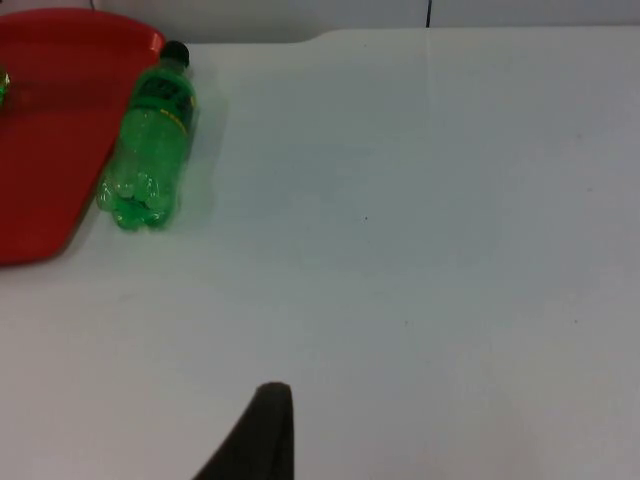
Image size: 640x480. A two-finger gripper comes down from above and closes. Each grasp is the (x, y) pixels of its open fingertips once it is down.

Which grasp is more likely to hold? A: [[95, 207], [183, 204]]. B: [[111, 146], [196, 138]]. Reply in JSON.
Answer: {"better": "B", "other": "off_balance"}

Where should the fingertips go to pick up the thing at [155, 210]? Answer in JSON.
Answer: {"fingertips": [[112, 144], [194, 144]]}

